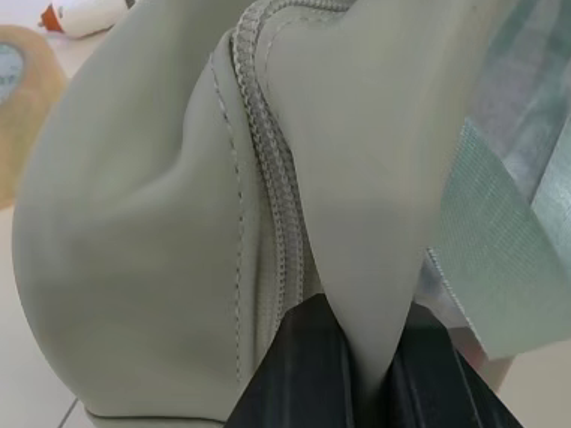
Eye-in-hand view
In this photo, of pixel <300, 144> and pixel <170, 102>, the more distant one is pixel <170, 102>.
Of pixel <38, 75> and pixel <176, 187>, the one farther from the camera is pixel <38, 75>.
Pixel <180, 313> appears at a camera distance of 10.4 centimetres.
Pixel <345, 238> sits 7.4 centimetres from the camera.
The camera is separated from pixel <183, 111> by 11.0 centimetres.
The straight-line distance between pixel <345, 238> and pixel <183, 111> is 4.9 centimetres.
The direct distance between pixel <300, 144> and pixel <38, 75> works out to 27.4 centimetres.
